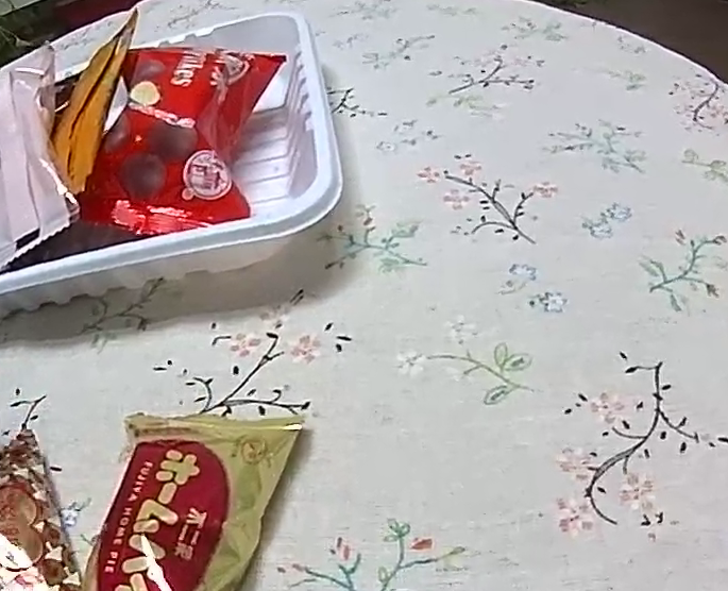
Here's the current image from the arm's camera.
need distance point [484, 265] to point [99, 90]
A) 28.9 cm
B) 16.3 cm
Answer:
B
Is it point [484, 265] or point [455, 117] that's farther from the camera?
A) point [484, 265]
B) point [455, 117]
Answer:
B
closest to cam between point [309, 462] and point [99, 90]?
A) point [99, 90]
B) point [309, 462]
Answer:
B
Depth reading at point [82, 401]?
A) 19.8 cm
B) 36.6 cm
C) 67.6 cm
Answer:
A
Camera-to-point [679, 358] range?
A) 18.8 cm
B) 41.1 cm
C) 60.8 cm
D) 27.8 cm
Answer:
A
What's the z-distance of point [711, 140] from the camera?
A) 27.1 cm
B) 38.1 cm
Answer:
A
